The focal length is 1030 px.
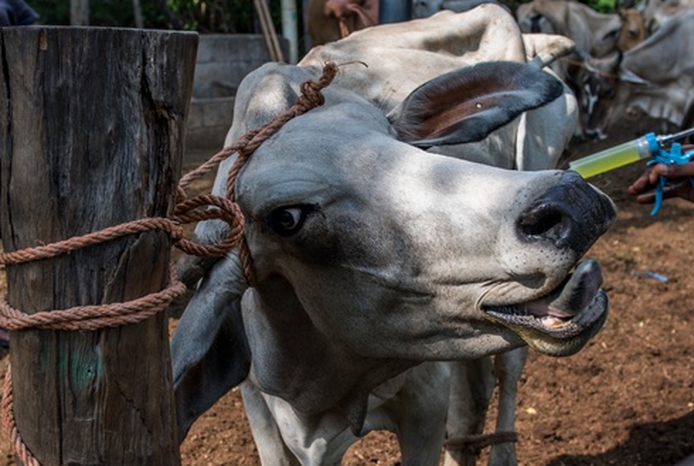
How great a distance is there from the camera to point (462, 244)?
1.94 m

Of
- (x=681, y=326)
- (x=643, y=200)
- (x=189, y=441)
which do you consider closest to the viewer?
(x=643, y=200)

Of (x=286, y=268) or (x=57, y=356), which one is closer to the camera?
(x=57, y=356)

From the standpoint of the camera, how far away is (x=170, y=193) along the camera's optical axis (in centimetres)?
176

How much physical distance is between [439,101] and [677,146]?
23.0 inches

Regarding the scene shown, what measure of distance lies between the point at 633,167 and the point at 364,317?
9.89m

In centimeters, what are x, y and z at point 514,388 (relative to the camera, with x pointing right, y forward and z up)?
(73, 436, -67)

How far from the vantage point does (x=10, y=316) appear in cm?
168

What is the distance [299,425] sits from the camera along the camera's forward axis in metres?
2.89

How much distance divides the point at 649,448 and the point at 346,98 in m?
2.72

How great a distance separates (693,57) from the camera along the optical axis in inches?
452

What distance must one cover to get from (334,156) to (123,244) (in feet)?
1.90

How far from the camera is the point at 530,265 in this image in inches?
72.3

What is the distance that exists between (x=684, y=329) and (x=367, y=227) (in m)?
4.46

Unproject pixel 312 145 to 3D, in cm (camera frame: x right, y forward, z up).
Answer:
(-7, 217, 18)

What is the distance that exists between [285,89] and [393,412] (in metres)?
1.02

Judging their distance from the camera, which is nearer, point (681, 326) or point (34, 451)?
point (34, 451)

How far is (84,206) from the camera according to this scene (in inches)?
65.4

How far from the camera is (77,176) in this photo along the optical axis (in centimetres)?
165

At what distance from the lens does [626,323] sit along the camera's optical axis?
6.11 m

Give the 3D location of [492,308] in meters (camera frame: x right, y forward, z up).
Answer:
(0.28, 1.95, -0.14)

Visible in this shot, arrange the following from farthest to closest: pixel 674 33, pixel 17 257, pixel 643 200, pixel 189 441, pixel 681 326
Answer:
pixel 674 33 → pixel 681 326 → pixel 189 441 → pixel 643 200 → pixel 17 257

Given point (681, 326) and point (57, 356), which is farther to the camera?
point (681, 326)
